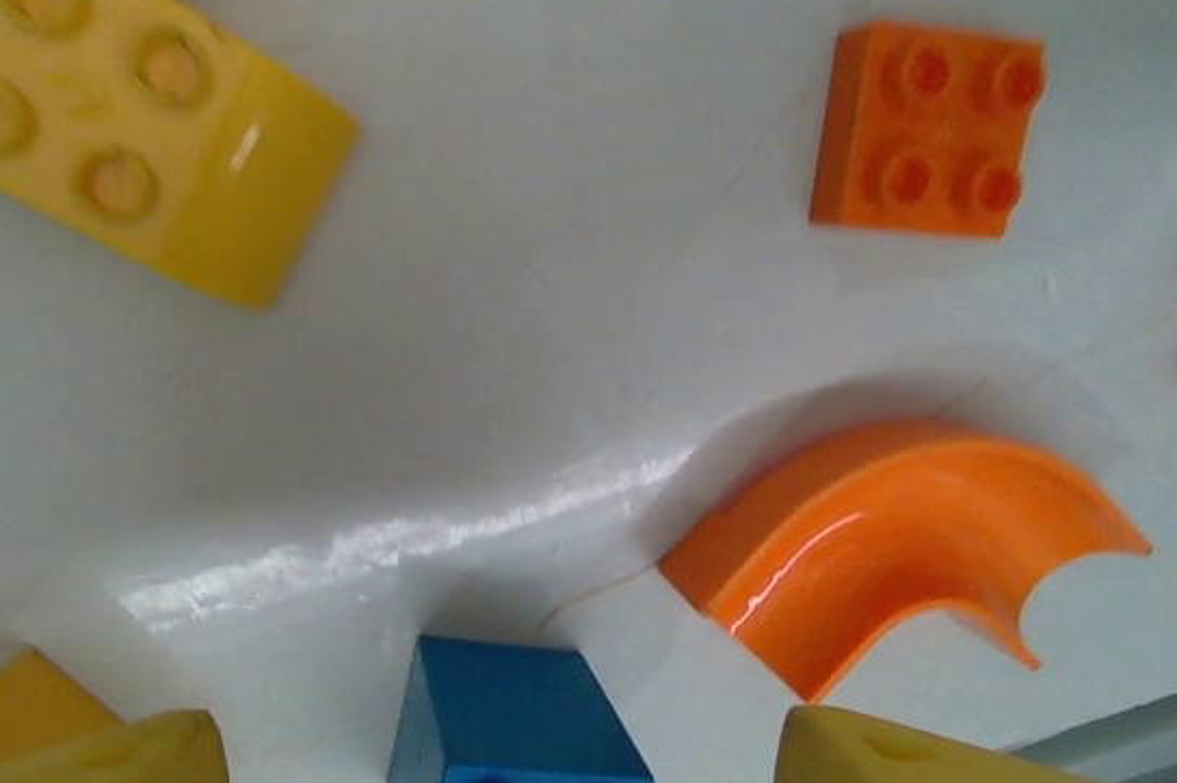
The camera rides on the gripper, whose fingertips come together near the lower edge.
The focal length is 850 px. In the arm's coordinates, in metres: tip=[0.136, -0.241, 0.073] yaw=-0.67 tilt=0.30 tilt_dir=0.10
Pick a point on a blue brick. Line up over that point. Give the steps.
Blue brick: pixel (520, 781)
Where the gripper would land: (426, 559)
Gap right in the image ≈ 0.007 m
Gap up in the image ≈ -0.019 m
Image right, in the arm's axes = (cos(yaw), sin(yaw)) = (cos(-0.67), sin(-0.67)) = (0.784, -0.621)
Image up, in the arm's axes = (-sin(yaw), cos(yaw)) = (0.621, 0.784)
Move = gap right × image right + gap up × image up = 0.007 × (0.784, -0.621) + (-0.019) × (0.621, 0.784) = (-0.006, -0.019) m
New position = tip + move = (0.136, -0.241) + (-0.006, -0.019) = (0.130, -0.260) m
Length of the move = √((-0.006)² + (-0.019)²) = 0.01992 m
Already lined up (within 0.02 m)? 0.01992 < 0.02, so yes
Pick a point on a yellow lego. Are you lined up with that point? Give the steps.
Yellow lego: pixel (11, 48)
Where the gripper would land: (426, 559)
Gap right in the image ≈ -0.051 m
Gap up in the image ≈ 0.078 m
Image right, in the arm's axes = (cos(yaw), sin(yaw)) = (cos(-0.67), sin(-0.67)) = (0.784, -0.621)
Image up, in the arm's axes = (-sin(yaw), cos(yaw)) = (0.621, 0.784)
Move = gap right × image right + gap up × image up = -0.051 × (0.784, -0.621) + 0.078 × (0.621, 0.784) = (0.008, 0.093) m
New position = tip + move = (0.136, -0.241) + (0.008, 0.093) = (0.144, -0.148) m
Length of the move = √(0.008² + 0.093²) = 0.093 m
Lined up (within 0.02 m)? 0.093 ≥ 0.02, so no
